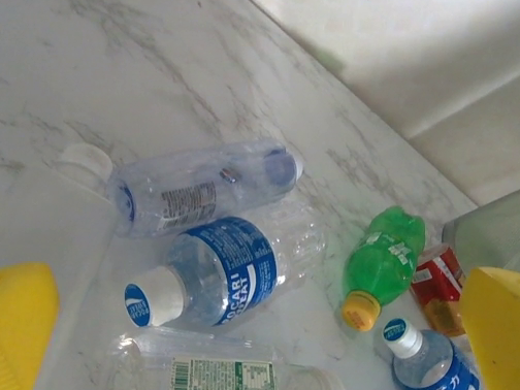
[request] If a tape measure were stretched from the yellow cap at (362, 309) to the translucent bottle at (167, 193), which way would it unroll in the image, left or right?
[reply] left
[request] Two claims: the translucent bottle at (167, 193) is to the left of the yellow cap at (362, 309), or the translucent bottle at (167, 193) is to the right of the yellow cap at (362, 309), from the camera's view. Which direction appears in the true claim: right or left?
[reply] left
